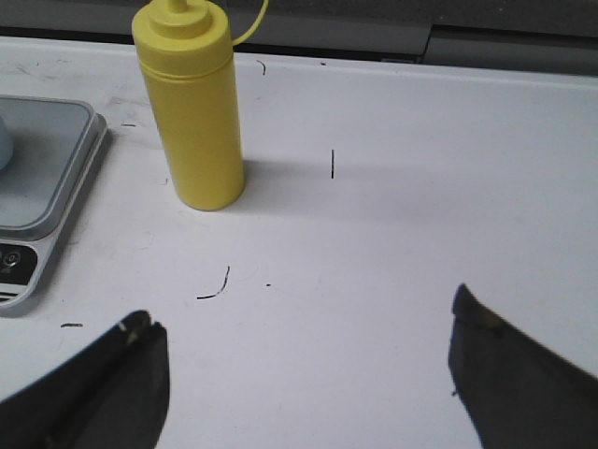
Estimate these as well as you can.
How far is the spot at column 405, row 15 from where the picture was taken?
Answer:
~48.9 cm
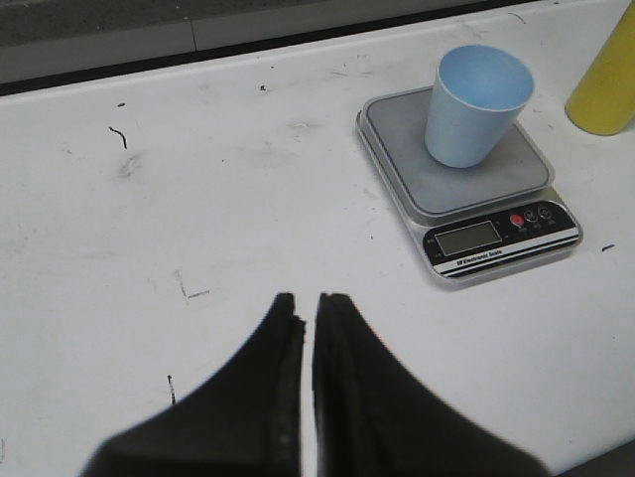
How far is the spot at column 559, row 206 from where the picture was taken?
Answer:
~43.9 cm
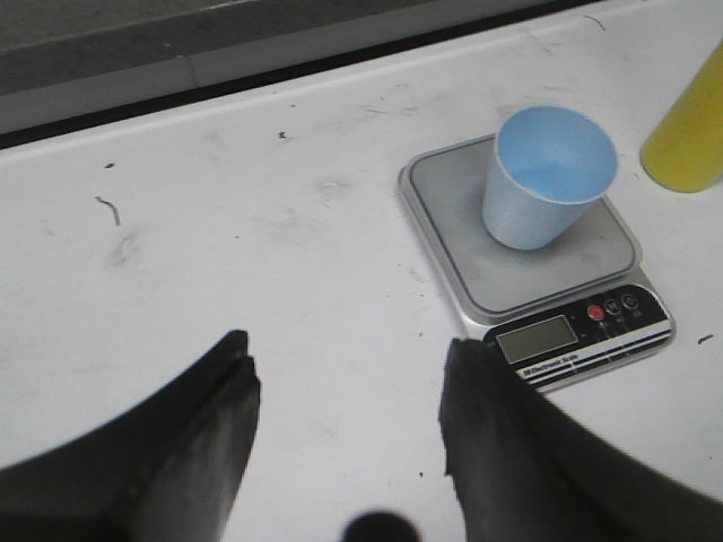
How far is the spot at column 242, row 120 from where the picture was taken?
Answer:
~49.9 cm
